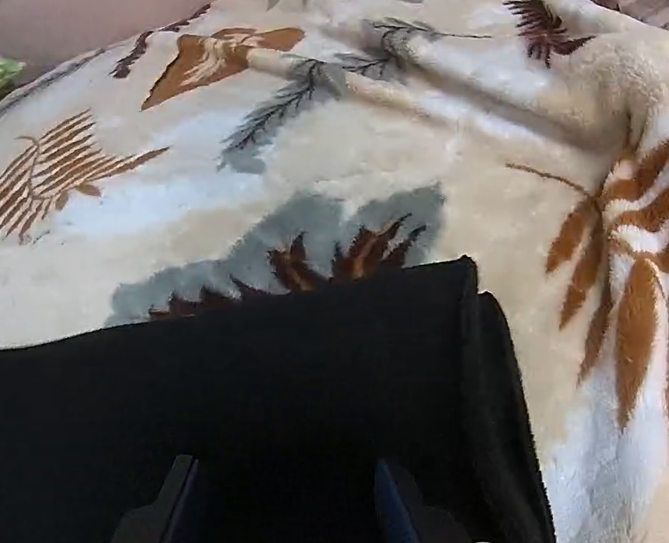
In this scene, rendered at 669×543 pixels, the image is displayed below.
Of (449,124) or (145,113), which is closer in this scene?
(449,124)

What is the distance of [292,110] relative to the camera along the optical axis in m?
0.272

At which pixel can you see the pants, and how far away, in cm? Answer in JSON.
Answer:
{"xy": [122, 416], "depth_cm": 13.1}

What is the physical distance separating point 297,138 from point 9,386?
18.6cm

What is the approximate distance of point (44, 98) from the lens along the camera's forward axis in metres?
0.396

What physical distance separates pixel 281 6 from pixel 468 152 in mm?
284

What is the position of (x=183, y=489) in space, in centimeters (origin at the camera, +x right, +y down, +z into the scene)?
(-3.2, 4.6, 9.0)

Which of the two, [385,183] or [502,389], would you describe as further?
[385,183]

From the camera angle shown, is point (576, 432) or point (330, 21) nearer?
point (576, 432)

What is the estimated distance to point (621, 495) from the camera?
10.0 centimetres

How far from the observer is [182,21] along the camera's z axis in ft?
1.525

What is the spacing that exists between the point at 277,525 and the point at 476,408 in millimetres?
59

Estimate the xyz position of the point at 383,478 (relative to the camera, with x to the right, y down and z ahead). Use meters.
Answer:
(0.012, 0.047, 0.101)

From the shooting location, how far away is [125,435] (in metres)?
0.127

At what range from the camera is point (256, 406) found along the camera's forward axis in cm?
12.3

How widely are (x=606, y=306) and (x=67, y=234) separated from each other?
0.260 meters

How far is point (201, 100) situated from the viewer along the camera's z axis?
0.306m

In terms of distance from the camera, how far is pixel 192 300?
0.606 feet
